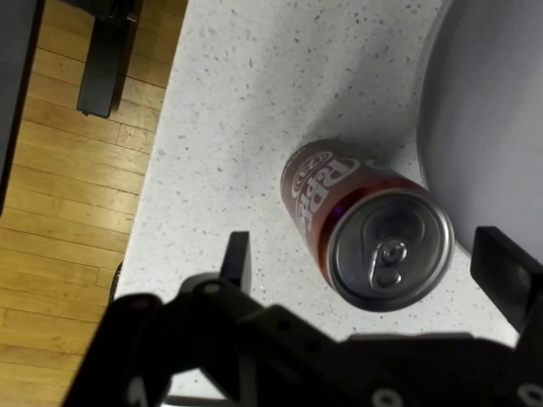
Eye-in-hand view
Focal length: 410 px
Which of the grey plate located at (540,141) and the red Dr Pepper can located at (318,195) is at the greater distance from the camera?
The grey plate.
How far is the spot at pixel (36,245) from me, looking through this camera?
112.9 centimeters.
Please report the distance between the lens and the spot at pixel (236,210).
25.8 centimeters.
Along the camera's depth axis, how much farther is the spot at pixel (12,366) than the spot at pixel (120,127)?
16.7 centimeters.
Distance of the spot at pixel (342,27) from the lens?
23.3 centimeters.
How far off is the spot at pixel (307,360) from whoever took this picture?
7.9 centimeters.
